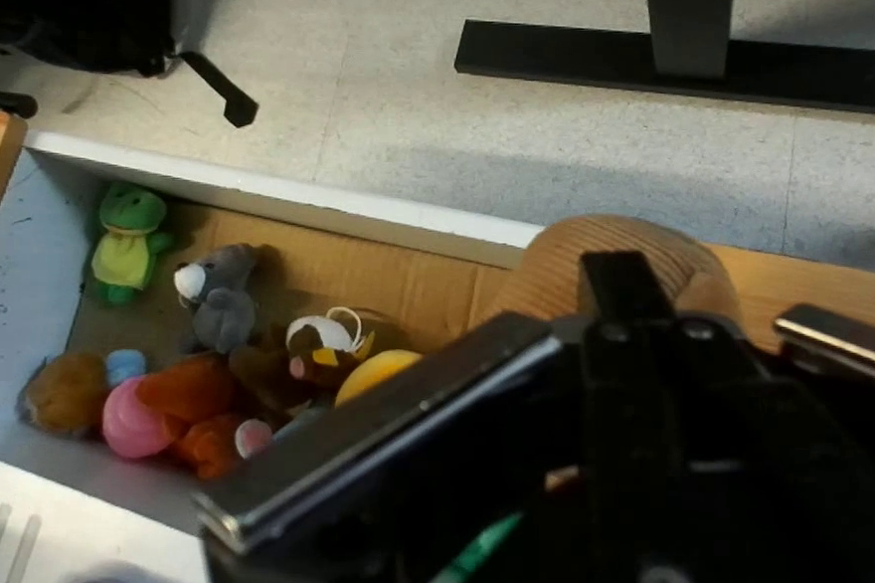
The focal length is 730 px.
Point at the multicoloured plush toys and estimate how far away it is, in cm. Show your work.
Position in the image: (187, 391)
Edges: (106, 441), (231, 409)
Size in the image = √((231 - 106)² + (441 - 409)²) = 129 px
True size ≈ 7.2 cm
Depth = focal length · true size / size in the image = 730 · 7.2 / 129 = 40.7 cm
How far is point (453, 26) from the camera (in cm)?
101.2
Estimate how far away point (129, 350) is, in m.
0.443
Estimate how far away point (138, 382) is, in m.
0.405
